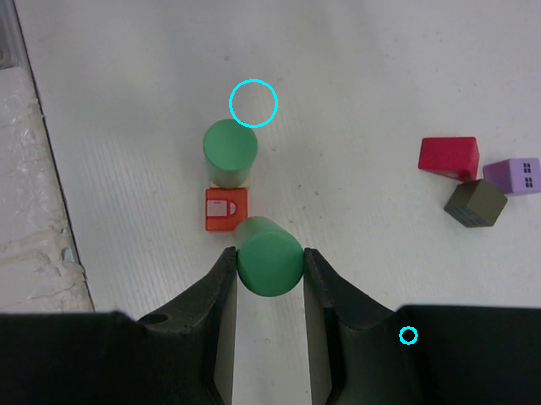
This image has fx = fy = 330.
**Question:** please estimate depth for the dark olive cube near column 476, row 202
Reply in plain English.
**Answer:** 26.4 cm or so.

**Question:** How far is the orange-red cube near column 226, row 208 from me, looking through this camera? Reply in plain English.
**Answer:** About 23.0 cm.

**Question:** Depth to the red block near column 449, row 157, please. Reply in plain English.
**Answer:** Looks like 27.6 cm.

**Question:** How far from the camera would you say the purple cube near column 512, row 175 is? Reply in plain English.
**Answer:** Somewhere near 27.1 cm.

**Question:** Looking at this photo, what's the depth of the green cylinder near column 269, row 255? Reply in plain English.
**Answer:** It's 13.9 cm away.

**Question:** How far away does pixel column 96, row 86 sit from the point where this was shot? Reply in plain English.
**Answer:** 25.3 cm or so.

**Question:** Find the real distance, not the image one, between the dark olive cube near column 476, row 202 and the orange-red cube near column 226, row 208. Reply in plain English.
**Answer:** About 19.7 cm, straight-line.

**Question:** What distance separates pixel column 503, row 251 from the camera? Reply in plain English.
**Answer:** Around 29.5 cm.

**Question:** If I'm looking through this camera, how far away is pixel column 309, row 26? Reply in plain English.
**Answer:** The camera is 28.7 cm from pixel column 309, row 26.

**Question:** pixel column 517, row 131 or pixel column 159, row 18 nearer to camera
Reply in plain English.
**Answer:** That would be pixel column 159, row 18.

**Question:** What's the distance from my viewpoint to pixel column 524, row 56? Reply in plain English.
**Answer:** Around 32.2 cm.

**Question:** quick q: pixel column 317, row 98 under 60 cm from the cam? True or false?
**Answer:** true

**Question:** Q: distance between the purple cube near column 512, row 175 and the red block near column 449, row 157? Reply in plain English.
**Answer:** Approximately 5.3 cm.

